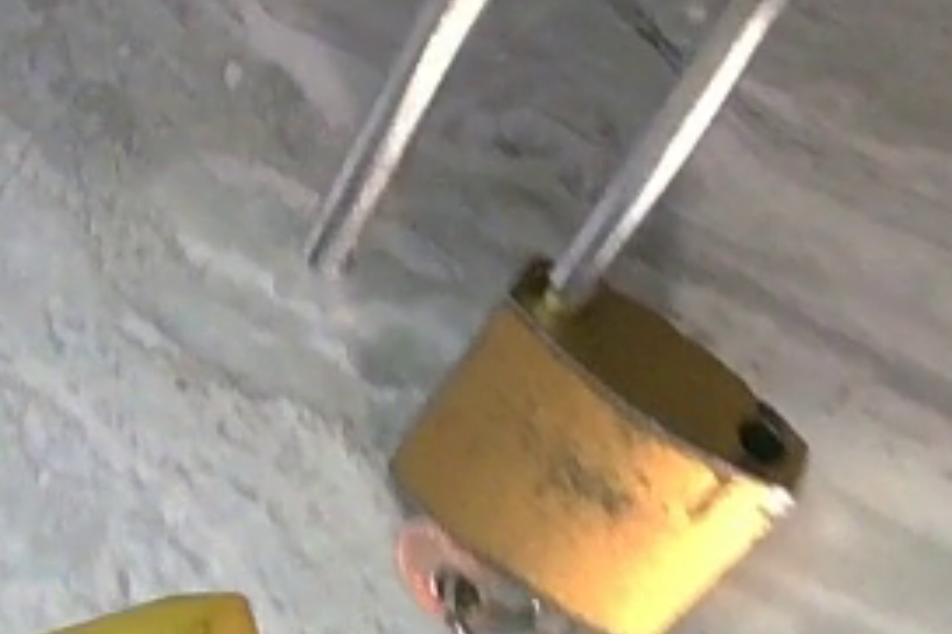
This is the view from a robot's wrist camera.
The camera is 132 mm above the table.
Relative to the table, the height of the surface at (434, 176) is 0 mm.
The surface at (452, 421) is 20 mm above the table.
